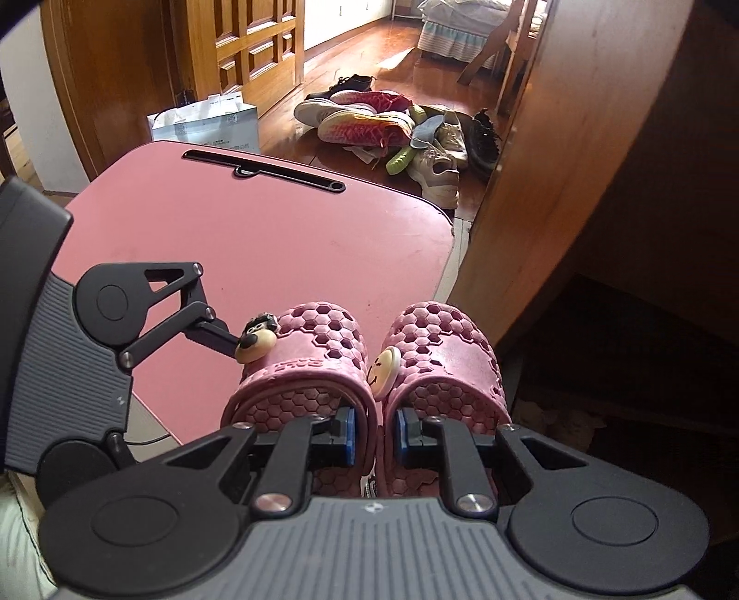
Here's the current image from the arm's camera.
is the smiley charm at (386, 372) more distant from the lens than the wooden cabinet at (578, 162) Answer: no
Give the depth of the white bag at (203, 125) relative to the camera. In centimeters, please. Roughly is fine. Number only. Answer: 52
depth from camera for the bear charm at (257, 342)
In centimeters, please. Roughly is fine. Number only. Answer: 15
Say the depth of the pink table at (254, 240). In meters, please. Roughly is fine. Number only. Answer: 0.36
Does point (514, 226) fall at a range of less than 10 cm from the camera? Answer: no
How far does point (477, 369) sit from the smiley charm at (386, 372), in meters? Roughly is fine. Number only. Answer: 0.04
